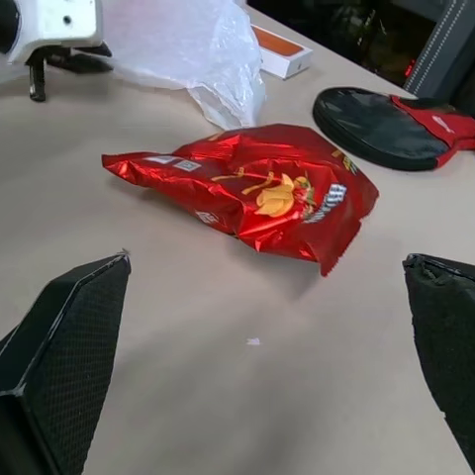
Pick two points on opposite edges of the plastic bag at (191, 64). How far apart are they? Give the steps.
Real size ≈ 16.5 cm
Opposite edges: (113, 64), (260, 64)
Size in pixels = 260 − 113 = 147 px
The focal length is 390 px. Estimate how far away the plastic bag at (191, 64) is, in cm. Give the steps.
Depth = focal length × real size ÷ size in pixels = 390 × 16.5 ÷ 147 = 43.8 cm
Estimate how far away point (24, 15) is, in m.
0.290
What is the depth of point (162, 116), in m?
0.396
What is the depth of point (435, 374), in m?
0.083
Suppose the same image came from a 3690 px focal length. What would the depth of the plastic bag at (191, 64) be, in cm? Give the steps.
Depth = focal length × real size ÷ size in pixels = 3690 × 16.5 ÷ 147 = 414.2 cm
